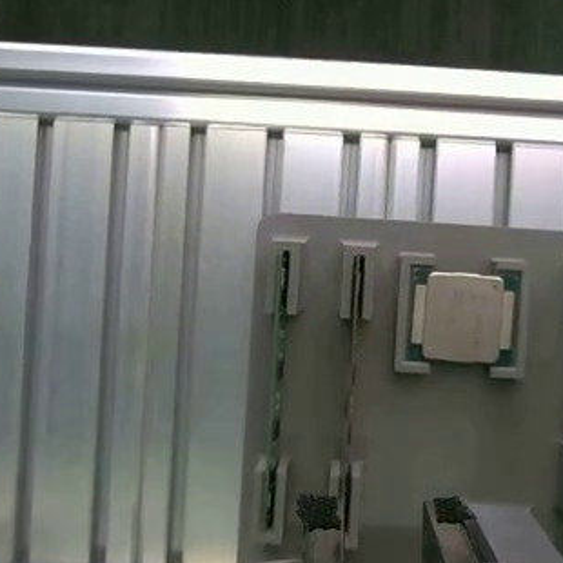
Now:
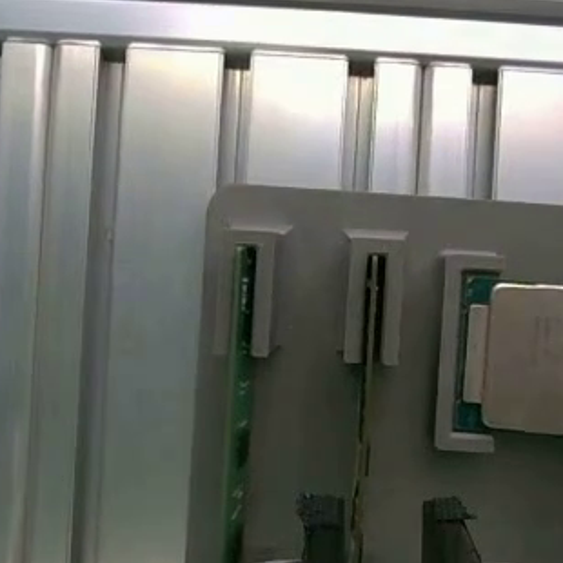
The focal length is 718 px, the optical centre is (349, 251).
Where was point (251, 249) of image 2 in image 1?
[286, 252]
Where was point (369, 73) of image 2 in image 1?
[356, 141]
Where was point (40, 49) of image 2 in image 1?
[153, 129]
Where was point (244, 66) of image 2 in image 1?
[278, 137]
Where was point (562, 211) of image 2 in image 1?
[472, 229]
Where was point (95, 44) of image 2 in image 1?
[187, 125]
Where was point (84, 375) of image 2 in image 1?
[181, 328]
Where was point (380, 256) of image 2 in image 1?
[361, 257]
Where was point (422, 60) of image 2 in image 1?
[389, 135]
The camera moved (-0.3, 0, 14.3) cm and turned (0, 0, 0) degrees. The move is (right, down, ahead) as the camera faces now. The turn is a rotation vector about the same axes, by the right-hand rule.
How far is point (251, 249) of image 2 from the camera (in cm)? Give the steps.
Same point in image 1: (286, 252)
Lens distortion: small
Without the rotation = (286, 252) rotated by (0, 0, 0) degrees = (286, 252)
Shift in x = 286 − 251 = 35 px
Pixels from centre = 286 − 349 = -63 px
Depth = (focal length × move right − pixels from centre × move ahead) / shift = (718 × (-0.3) − (-63) × 14.3) / 35 = (-215.4 − (-900.9)) / 35 = 685.5 / 35 = 19.6 cm
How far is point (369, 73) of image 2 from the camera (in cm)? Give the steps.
Same point in image 1: (356, 141)
Lens distortion: small
Without the rotation = (356, 141) rotated by (0, 0, 0) degrees = (356, 141)
Shift in y = 141 − 73 = 68 px
Pixels from centre = 141 − 251 = -110 px
Depth = (focal length × move down − pixels from centre × move ahead) / shift = (718 × 0 − (-110) × 14.3) / 68 = (0 − (-1573)) / 68 = 1573 / 68 = 23.1 cm
